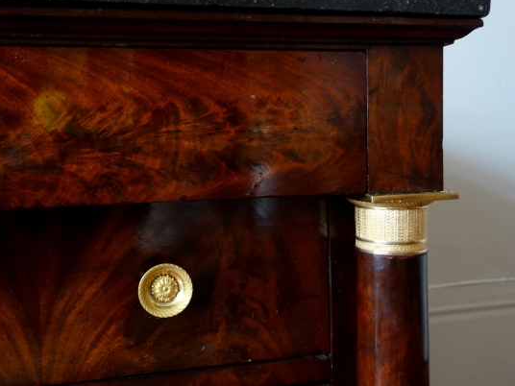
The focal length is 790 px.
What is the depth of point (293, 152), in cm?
67.9
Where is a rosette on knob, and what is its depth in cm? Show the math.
Position in the image: (165, 290)
Edge pixels: (143, 307), (187, 274)
Span in the image = √((187 − 143)² + (307 − 274)²) = 55 px
Actual span ≈ 4.9 cm
Depth = focal length × actual span / span in the image = 790 × 4.9 / 55 = 70.4 cm
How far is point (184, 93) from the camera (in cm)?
66.2
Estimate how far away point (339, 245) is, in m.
0.746
